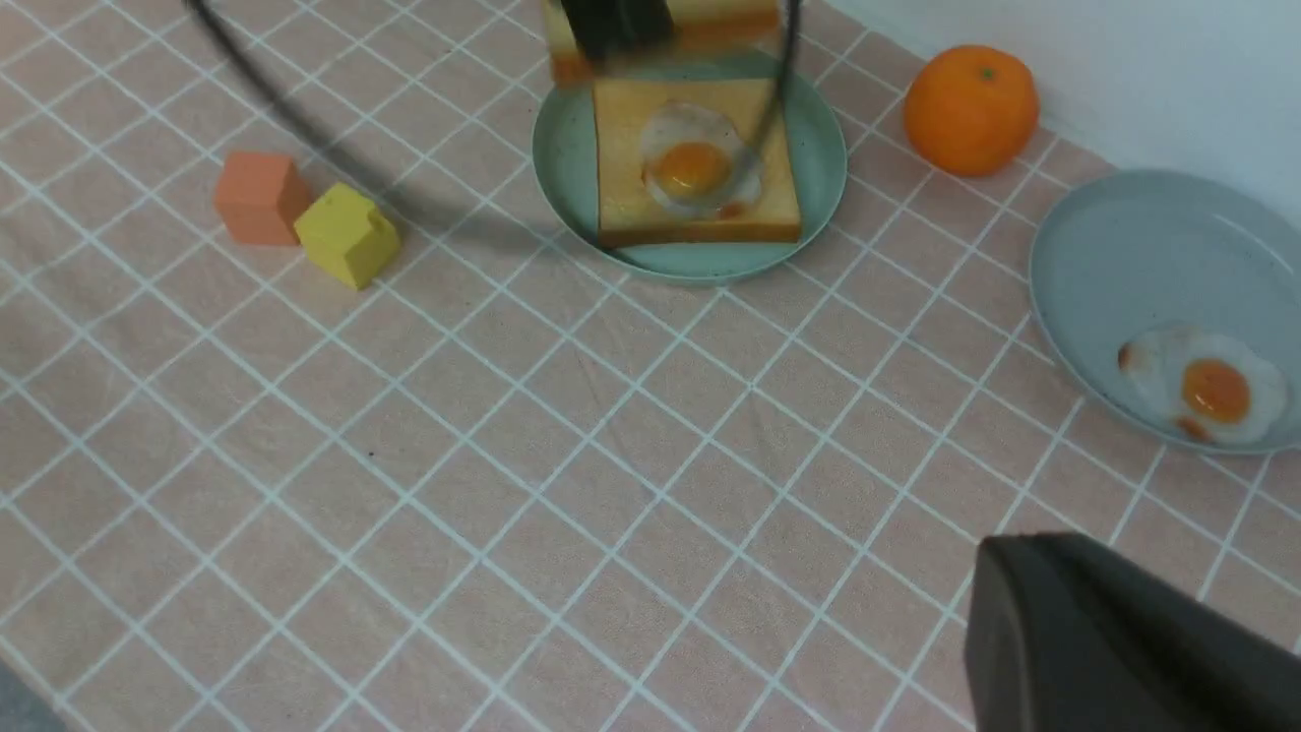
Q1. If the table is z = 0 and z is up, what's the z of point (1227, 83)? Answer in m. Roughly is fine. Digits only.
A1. 0.08

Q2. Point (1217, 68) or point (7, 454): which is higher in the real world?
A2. point (1217, 68)

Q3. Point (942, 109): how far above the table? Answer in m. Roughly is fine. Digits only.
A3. 0.04

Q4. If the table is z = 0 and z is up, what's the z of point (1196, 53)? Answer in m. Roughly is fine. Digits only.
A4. 0.08

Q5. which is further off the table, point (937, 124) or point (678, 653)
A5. point (937, 124)

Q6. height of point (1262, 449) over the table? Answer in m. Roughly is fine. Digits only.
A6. 0.02

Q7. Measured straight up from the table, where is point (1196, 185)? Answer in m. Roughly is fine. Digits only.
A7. 0.02

